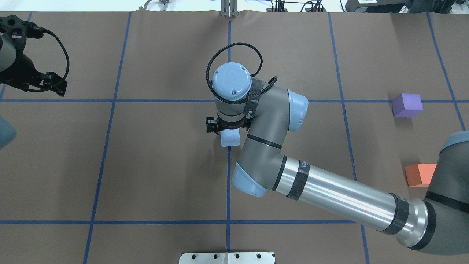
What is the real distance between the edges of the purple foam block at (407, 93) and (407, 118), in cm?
8.8
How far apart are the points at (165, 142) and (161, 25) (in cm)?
49.1
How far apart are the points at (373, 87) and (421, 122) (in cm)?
19.7
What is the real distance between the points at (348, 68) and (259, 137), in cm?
63.7
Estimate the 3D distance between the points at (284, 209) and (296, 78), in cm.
46.5
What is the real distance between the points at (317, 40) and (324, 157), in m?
0.47
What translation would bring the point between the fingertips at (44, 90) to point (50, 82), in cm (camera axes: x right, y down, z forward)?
7.9, -0.4, -9.1
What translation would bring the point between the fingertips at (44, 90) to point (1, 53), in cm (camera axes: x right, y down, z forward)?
6.4, -3.7, -19.4
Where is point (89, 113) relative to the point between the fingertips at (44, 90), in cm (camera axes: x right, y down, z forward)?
-0.1, 4.6, 20.7
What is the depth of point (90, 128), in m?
0.85
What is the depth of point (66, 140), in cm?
83.9
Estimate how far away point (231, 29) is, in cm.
101.5
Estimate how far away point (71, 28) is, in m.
1.00
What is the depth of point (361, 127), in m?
0.86
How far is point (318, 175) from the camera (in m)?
0.49
